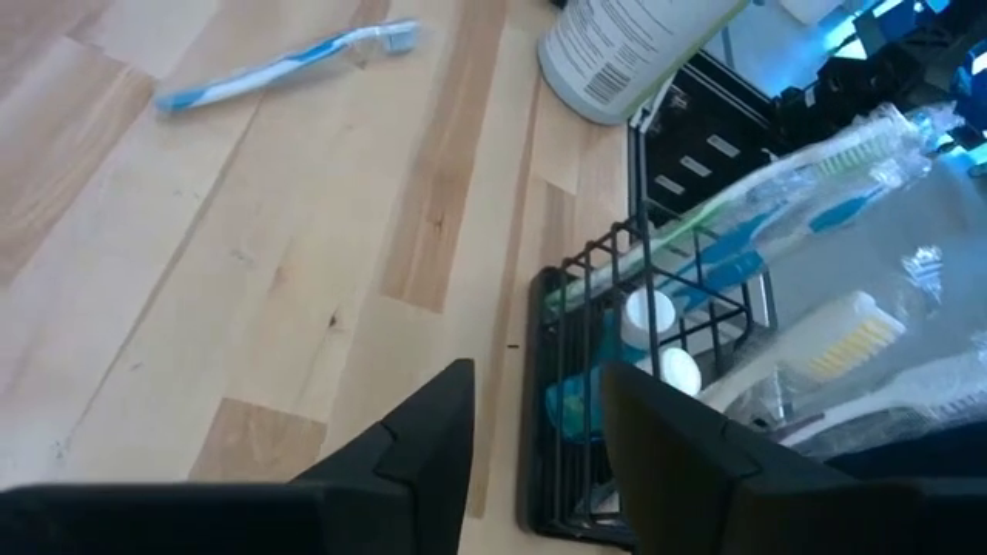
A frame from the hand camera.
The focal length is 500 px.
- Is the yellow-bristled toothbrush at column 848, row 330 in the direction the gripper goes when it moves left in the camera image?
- no
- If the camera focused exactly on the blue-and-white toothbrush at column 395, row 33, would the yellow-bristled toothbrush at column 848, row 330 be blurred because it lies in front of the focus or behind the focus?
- in front of the focus
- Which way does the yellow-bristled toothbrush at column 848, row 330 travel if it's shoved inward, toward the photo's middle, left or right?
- left
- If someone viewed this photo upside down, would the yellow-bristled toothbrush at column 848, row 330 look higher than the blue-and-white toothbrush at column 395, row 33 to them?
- yes
